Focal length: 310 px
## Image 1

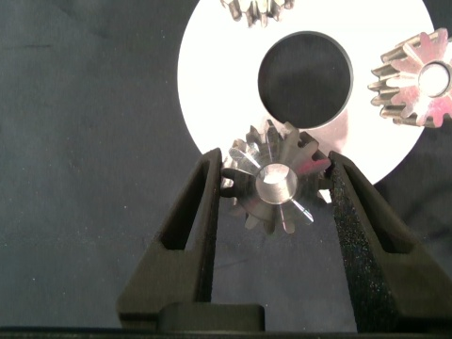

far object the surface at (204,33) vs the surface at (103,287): The surface at (103,287)
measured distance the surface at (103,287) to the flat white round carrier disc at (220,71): 159 mm
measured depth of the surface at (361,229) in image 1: 82 mm
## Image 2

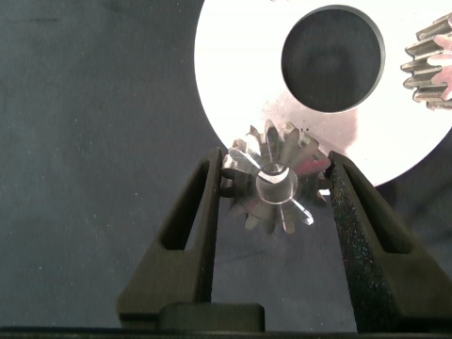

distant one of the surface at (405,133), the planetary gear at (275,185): The surface at (405,133)
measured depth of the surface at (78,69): 170 mm
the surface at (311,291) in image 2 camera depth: 184 mm
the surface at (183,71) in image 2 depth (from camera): 163 mm
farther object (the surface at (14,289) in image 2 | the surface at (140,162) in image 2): The surface at (14,289) in image 2
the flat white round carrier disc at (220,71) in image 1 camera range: 165 mm
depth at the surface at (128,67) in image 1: 176 mm
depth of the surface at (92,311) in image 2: 207 mm
